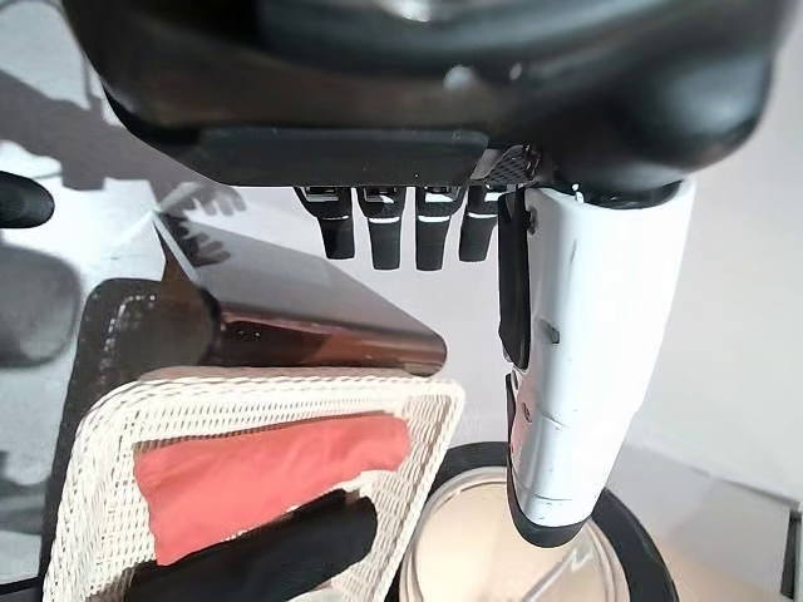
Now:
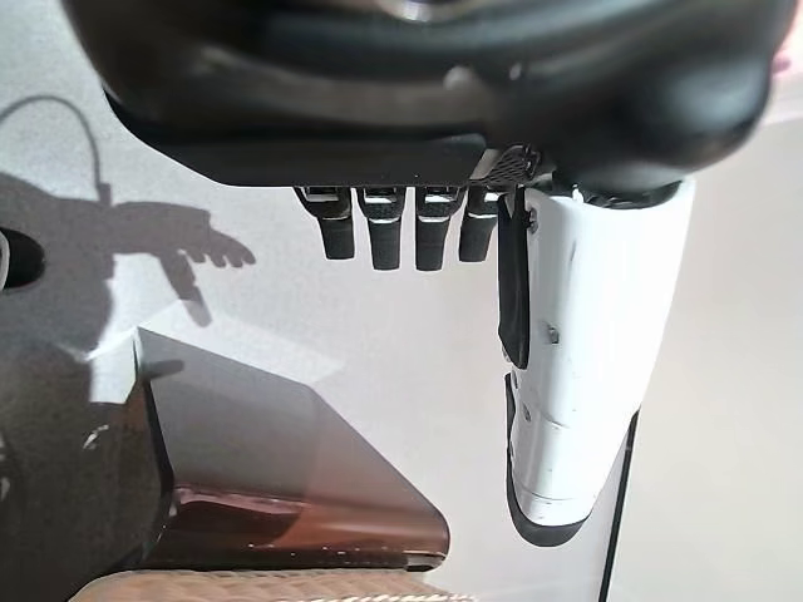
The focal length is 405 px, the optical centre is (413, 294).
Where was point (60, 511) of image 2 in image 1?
[137, 367]
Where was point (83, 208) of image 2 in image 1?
[73, 100]
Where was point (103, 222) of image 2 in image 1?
[96, 113]
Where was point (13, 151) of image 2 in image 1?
out of view
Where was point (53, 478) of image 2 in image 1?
[123, 343]
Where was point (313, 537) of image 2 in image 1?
[336, 349]
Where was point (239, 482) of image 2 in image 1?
[270, 311]
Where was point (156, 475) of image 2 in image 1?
[206, 310]
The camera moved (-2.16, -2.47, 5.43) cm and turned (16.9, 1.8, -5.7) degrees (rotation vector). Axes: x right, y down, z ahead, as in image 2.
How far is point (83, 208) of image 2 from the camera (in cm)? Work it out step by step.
Same point in image 1: (73, 100)
Lens distortion: small
With the camera's turn undone = (73, 100) rotated by (-16.9, -1.8, 5.7) degrees = (100, 199)
Parallax in x = 100 - 83 = 17 px
Pixels from centre = 100 - 413 = -313 px
Depth = (focal length · move right - pixels from centre · move ahead) / parallax = (405 · (-2.16) - (-313) · 5.43) / 17 = (-874.8 - (-1699.59)) / 17 = 824.79 / 17 = 48.5 cm
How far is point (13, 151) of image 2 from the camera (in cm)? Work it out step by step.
Same point in image 1: out of view, so can't triangulate
Depth by eye ≈ 44.4 cm
